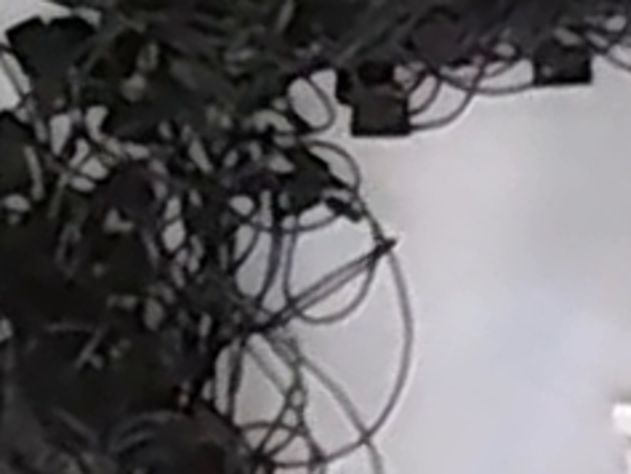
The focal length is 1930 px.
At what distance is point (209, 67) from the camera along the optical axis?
32.5 cm

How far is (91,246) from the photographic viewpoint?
1.060 feet

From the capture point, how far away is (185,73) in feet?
1.071

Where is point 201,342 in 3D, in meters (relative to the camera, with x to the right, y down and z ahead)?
(-0.019, 0.017, 0.321)

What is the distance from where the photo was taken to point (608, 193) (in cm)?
33.3

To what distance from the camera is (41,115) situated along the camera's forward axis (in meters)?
0.331

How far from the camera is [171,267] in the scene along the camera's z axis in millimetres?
322

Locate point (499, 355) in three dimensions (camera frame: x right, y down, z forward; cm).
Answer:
(3.1, 2.0, 32.7)

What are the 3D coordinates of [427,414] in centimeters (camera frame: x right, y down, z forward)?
(1.9, 2.9, 32.5)

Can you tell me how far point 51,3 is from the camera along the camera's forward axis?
0.337 metres

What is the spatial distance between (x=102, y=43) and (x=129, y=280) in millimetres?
40

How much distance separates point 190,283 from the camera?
322 millimetres

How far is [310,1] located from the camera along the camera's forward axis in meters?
0.323

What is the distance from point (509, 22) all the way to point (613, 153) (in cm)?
2.9
